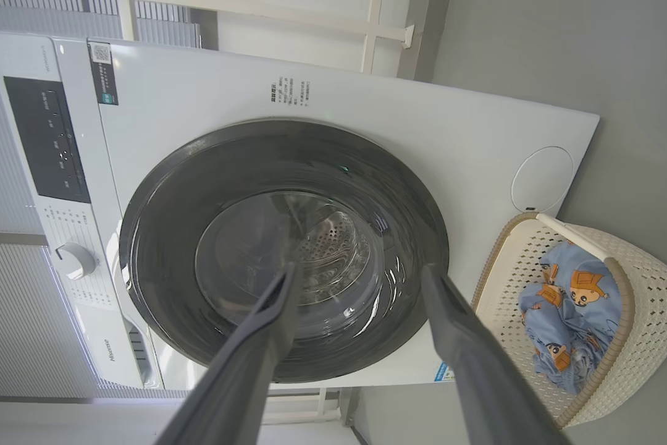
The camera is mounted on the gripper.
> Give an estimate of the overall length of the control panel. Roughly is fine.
16 centimeters.
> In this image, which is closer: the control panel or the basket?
The basket.
